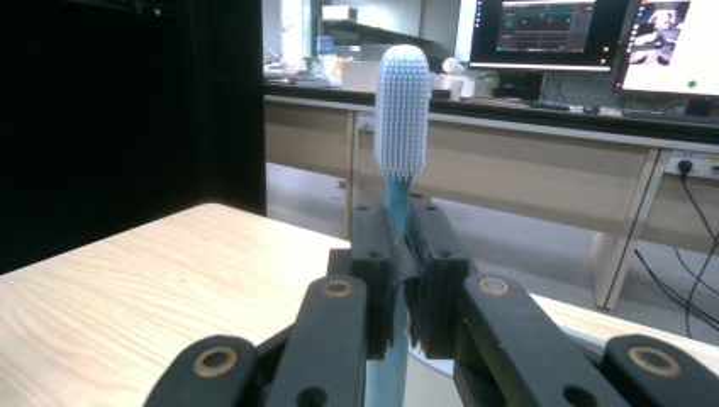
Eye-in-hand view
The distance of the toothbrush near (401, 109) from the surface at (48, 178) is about 137.8 centimeters.
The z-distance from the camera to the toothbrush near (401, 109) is 8.8 centimeters.
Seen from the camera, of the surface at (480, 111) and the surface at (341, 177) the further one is the surface at (341, 177).
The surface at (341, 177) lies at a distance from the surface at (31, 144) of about 115.1 centimeters.
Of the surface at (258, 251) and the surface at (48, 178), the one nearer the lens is the surface at (258, 251).
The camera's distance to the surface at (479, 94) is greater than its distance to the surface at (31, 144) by 72.8 centimeters.
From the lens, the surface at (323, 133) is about 178.2 centimeters away.
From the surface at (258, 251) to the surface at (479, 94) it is 156.4 centimeters.
